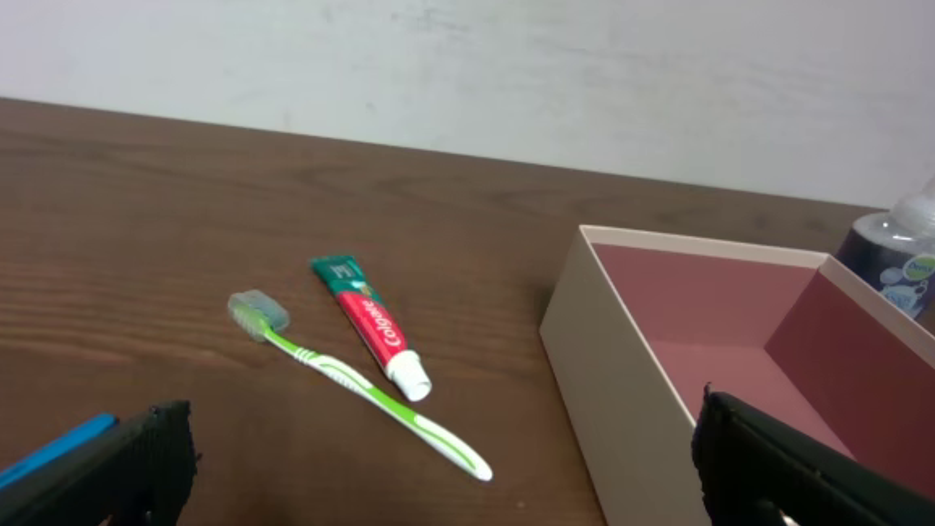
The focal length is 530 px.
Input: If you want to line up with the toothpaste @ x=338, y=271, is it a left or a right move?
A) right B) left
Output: B)
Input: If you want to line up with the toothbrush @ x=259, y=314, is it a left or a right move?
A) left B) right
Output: A)
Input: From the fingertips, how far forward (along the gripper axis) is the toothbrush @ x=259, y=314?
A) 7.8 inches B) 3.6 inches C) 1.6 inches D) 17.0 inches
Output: A)
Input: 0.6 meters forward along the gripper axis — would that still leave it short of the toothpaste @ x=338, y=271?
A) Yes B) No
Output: B)
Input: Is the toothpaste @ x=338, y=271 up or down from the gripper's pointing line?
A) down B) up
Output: A)
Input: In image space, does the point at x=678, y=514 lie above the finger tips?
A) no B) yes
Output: A)
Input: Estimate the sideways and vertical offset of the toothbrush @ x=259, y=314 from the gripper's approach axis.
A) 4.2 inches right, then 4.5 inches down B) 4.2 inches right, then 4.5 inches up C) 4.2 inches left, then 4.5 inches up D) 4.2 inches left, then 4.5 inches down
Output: D)
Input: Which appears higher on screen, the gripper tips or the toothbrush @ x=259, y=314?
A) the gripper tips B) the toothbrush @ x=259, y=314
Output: B)
